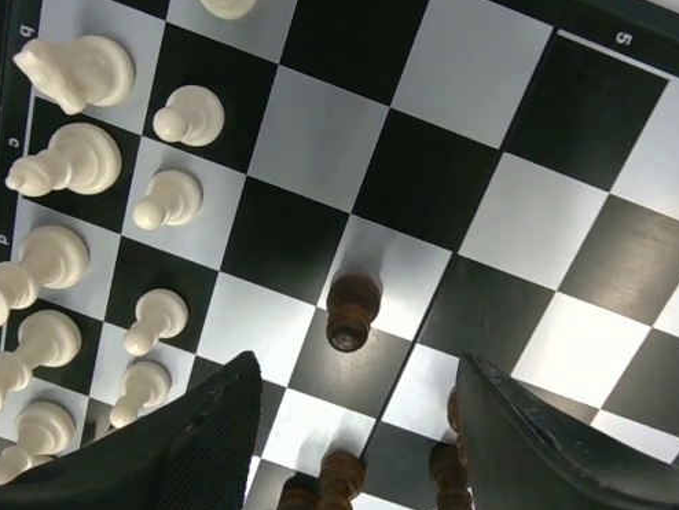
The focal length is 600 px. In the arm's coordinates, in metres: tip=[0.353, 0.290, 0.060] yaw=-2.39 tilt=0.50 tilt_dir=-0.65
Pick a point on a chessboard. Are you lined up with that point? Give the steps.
Chessboard: pixel (630, 208)
Going straight down, the gripper lands at: (367, 325)
Offset right in the image ≈ 0.071 m
Offset up in the image ≈ 0.032 m
Image right, in the arm's axes = (cos(yaw), sin(yaw)) = (cos(-2.39), sin(-2.39)) = (-0.731, -0.683)
Image up, in the arm's axes = (-sin(yaw), cos(yaw)) = (0.683, -0.731)
Move = offset right · image right + offset up · image up = 0.071 · (-0.731, -0.683) + 0.032 · (0.683, -0.731) = (-0.030, -0.072) m
New position = tip + move = (0.353, 0.290) + (-0.030, -0.072) = (0.323, 0.218) m
Length of the move = √((-0.030)² + (-0.072)²) = 0.078 m
Lined up (within 0.02 m)? 0.078 ≥ 0.02, so no
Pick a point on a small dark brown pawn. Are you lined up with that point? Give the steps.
Small dark brown pawn: pixel (355, 290)
Going straight down, the gripper lands at: (367, 325)
Offset right in the image ≈ -0.005 m
Offset up in the image ≈ 0.008 m
Image right, in the arm's axes = (cos(yaw), sin(yaw)) = (cos(-2.39), sin(-2.39)) = (-0.731, -0.683)
Image up, in the arm's axes = (-sin(yaw), cos(yaw)) = (0.683, -0.731)
Move = offset right · image right + offset up · image up = -0.005 · (-0.731, -0.683) + 0.008 · (0.683, -0.731) = (0.009, -0.002) m
New position = tip + move = (0.353, 0.290) + (0.009, -0.002) = (0.362, 0.288) m
Length of the move = √(0.009² + (-0.002)²) = 0.009 m
Lined up (within 0.02 m)? 0.009 < 0.02, so yes
